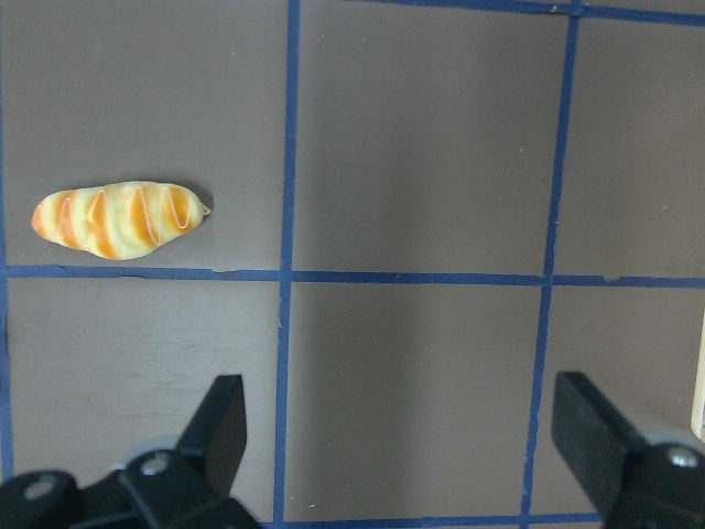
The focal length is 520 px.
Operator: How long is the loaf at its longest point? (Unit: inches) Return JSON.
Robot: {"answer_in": 5}
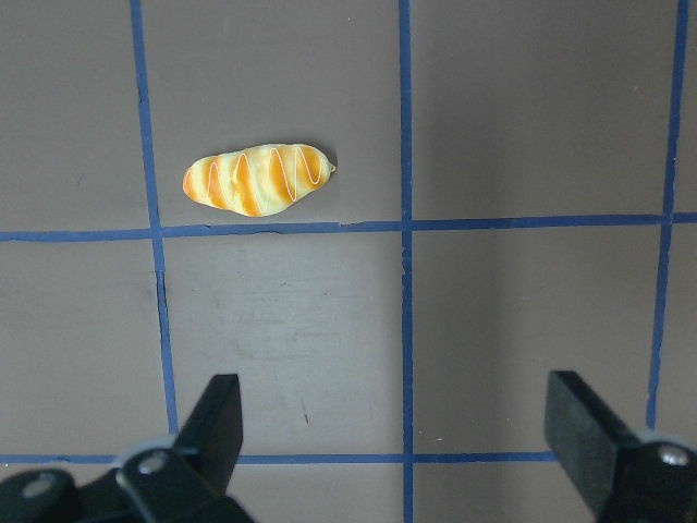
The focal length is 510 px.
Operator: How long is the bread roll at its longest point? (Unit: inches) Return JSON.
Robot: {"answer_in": 5}
